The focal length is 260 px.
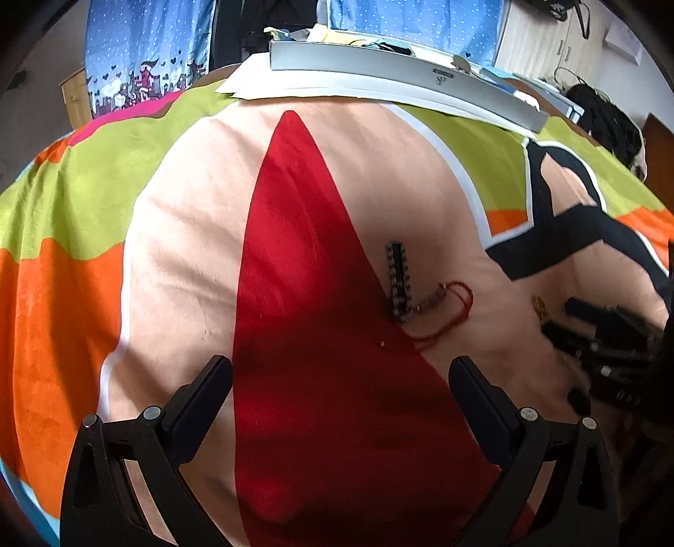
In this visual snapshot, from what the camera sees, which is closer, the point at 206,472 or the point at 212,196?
the point at 206,472

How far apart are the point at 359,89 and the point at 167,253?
0.670 feet

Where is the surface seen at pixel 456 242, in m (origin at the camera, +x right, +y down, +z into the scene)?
(0.090, -0.031, 0.182)

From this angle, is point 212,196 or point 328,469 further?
point 212,196

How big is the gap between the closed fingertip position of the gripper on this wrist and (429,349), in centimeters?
5.8

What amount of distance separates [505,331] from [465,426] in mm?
74

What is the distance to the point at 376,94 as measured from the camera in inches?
7.21

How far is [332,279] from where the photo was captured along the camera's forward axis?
0.161 meters

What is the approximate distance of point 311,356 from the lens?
0.135m

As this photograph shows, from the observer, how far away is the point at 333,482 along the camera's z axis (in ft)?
0.277

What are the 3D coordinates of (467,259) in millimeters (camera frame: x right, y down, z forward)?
(99, -18, 181)

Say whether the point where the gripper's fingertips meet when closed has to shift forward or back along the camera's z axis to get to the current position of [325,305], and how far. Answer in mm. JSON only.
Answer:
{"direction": "forward", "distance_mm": 25}

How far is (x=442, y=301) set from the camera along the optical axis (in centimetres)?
16.6

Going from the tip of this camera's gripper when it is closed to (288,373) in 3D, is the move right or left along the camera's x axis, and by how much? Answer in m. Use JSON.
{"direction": "left", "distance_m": 0.026}

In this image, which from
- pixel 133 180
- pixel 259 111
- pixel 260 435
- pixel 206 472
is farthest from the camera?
pixel 259 111

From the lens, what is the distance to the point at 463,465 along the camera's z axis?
89 mm

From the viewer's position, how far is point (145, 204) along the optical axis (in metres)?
0.128

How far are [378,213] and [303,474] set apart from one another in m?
0.164

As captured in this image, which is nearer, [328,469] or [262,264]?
[328,469]

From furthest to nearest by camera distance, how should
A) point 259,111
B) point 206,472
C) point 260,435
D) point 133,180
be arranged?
point 259,111, point 133,180, point 260,435, point 206,472

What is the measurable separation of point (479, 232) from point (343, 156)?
0.401 feet

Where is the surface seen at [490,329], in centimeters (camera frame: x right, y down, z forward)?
(10.3, 3.1, 15.2)

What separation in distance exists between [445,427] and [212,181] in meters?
0.200

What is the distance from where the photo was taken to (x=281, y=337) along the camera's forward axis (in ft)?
0.454

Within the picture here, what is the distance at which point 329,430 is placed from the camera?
0.353ft

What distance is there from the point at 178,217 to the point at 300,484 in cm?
15.9

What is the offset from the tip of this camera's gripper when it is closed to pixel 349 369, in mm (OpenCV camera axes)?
(6, 11, 3)
